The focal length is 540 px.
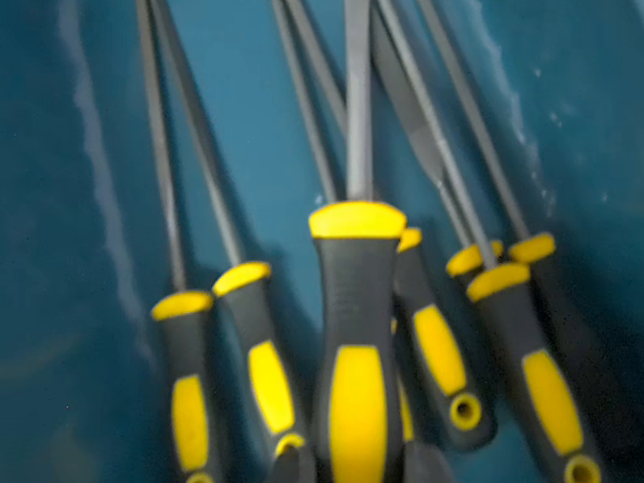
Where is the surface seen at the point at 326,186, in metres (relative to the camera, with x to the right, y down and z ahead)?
(0.002, -0.017, 0.173)

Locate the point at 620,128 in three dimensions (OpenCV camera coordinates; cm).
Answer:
(7.1, -2.6, 12.8)

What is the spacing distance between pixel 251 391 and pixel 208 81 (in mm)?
95

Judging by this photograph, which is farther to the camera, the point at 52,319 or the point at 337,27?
the point at 337,27

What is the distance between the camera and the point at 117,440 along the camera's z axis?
0.156 metres

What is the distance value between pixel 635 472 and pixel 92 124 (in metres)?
0.191

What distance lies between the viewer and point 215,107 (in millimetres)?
183

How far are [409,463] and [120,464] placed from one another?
3.77 inches

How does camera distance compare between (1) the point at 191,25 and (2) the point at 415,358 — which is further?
(1) the point at 191,25

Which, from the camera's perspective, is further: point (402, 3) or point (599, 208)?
point (402, 3)

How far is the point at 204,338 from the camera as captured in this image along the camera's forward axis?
0.166 meters

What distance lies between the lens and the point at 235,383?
0.565 ft

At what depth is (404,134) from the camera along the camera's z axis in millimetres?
175

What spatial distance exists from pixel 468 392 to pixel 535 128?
7.5 cm

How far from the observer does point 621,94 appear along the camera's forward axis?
0.123m

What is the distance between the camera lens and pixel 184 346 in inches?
6.49

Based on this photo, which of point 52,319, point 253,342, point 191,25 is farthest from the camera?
point 191,25

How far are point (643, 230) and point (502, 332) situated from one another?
0.139 ft

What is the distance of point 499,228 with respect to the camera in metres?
0.172

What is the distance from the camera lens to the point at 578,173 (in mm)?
150

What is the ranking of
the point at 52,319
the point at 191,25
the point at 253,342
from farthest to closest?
the point at 191,25 → the point at 253,342 → the point at 52,319

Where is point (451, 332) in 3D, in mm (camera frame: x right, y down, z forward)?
(37, 23, 162)

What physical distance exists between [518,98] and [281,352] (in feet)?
0.334
